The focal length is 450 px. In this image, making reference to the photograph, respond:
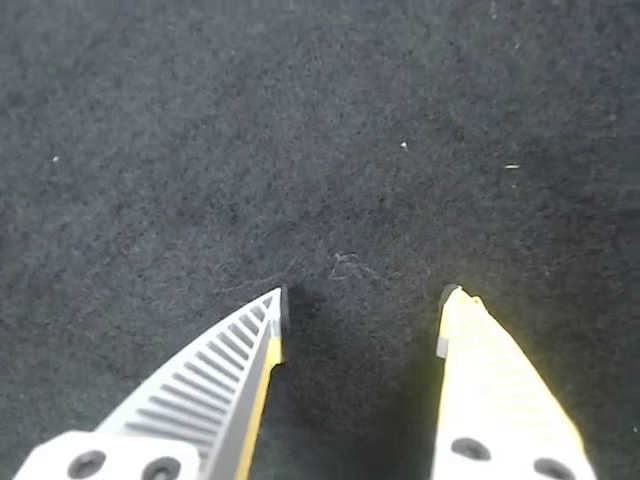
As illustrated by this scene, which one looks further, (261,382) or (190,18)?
(190,18)

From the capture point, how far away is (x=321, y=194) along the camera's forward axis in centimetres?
15.3

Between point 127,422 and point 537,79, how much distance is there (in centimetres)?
14.7

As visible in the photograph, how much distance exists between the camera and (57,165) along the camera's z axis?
0.159m

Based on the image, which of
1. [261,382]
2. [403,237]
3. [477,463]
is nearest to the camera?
[477,463]

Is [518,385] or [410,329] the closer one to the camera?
[518,385]

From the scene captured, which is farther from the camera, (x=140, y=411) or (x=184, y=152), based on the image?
(x=184, y=152)

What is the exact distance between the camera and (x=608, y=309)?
0.149 meters

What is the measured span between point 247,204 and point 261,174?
11mm

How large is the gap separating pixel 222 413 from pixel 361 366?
0.079m

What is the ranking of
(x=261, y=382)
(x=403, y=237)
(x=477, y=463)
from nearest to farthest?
(x=477, y=463), (x=261, y=382), (x=403, y=237)

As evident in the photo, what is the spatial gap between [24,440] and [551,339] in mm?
191

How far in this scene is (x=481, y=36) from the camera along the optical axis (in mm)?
145

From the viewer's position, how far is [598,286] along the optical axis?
5.86 inches

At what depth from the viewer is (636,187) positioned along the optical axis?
14.5cm

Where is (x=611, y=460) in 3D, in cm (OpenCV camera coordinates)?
(10.3, 7.7, 15.3)

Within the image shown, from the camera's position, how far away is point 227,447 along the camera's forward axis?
0.265 feet

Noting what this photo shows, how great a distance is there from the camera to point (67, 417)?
16.6 cm

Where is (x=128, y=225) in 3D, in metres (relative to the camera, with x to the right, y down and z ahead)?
(-0.063, -0.003, 0.159)

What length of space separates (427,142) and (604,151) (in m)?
0.055

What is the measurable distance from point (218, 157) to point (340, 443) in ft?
0.353

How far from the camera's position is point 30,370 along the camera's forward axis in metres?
0.166

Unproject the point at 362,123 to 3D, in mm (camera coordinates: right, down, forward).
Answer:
(18, -37, 150)
